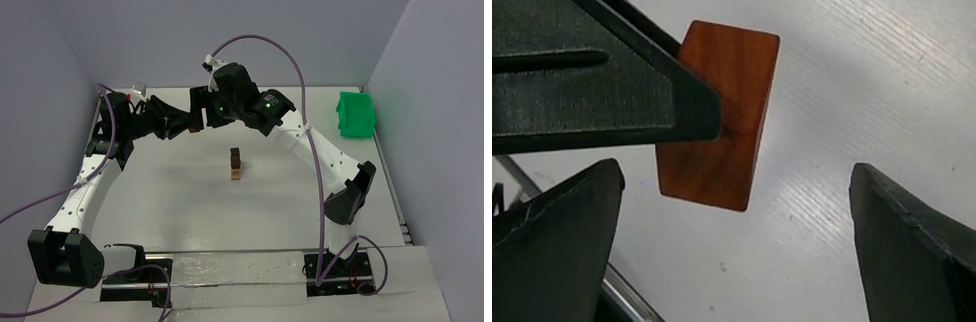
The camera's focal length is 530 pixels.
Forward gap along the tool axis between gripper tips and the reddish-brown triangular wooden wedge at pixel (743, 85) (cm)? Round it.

3 cm.

